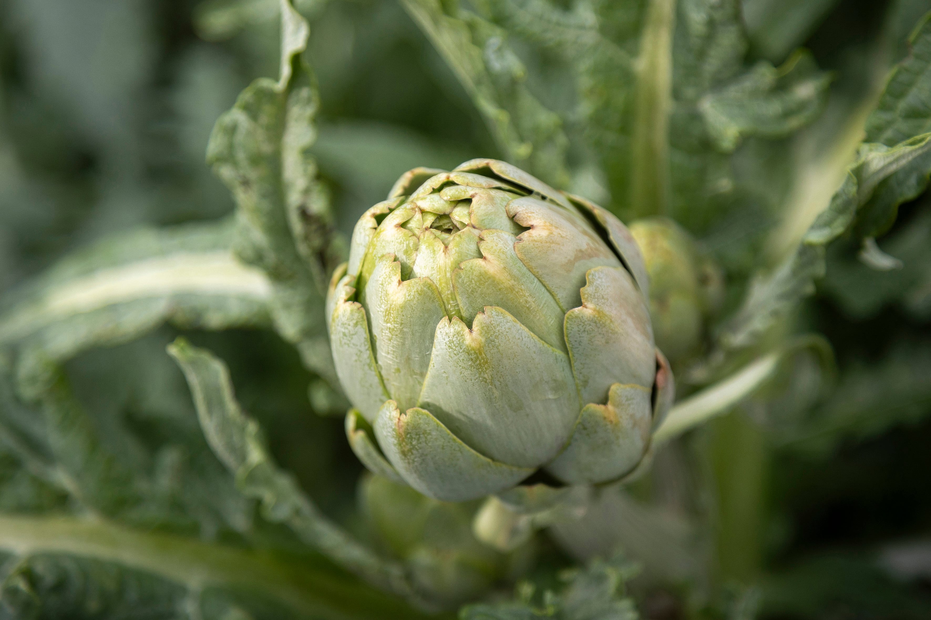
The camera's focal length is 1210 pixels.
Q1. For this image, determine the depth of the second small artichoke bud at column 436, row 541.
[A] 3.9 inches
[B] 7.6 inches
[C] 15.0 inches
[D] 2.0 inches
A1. [C] 15.0 inches

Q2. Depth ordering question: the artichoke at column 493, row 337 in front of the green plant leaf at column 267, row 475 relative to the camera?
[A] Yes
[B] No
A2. [A] Yes

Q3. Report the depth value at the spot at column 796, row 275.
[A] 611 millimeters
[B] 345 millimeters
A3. [B] 345 millimeters

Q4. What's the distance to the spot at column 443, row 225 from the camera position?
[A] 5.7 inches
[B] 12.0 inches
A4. [B] 12.0 inches

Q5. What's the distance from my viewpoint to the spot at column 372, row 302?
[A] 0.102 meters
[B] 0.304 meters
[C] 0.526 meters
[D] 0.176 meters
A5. [B] 0.304 meters

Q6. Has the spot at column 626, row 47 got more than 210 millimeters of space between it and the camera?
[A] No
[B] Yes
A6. [B] Yes

